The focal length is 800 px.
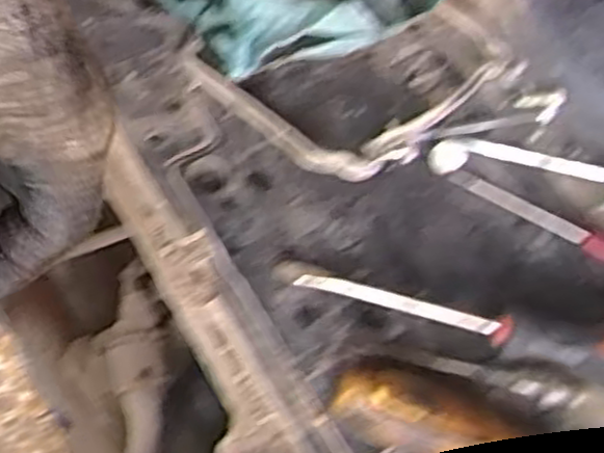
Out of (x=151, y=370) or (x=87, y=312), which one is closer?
(x=151, y=370)

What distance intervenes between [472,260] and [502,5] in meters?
0.156

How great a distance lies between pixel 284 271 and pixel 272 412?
2.44 inches

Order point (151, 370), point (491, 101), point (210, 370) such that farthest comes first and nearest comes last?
point (491, 101) → point (151, 370) → point (210, 370)

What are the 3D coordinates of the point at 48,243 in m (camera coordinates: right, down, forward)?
(-0.082, 0.006, 0.253)

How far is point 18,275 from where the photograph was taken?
0.256 metres

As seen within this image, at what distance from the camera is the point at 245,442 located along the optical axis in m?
0.336

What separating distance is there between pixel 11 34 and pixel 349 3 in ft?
0.627

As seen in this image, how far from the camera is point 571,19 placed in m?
0.434

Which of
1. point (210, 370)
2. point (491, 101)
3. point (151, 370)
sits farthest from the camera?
point (491, 101)

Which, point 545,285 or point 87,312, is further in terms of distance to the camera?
point 87,312

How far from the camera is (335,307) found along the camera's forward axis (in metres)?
0.365

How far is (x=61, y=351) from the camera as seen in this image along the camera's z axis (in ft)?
1.357

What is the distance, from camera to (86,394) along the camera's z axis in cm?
40.6

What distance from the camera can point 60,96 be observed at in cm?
21.9

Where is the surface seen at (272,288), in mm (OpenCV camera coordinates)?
(-13, 28, 360)

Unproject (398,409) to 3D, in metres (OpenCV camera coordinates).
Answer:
(0.038, 0.073, 0.324)

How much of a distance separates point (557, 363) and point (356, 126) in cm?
14.8

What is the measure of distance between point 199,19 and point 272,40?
60 millimetres

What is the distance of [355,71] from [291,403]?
0.184m

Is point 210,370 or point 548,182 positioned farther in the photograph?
point 548,182

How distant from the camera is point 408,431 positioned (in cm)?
32.5

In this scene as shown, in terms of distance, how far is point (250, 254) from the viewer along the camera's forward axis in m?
0.365
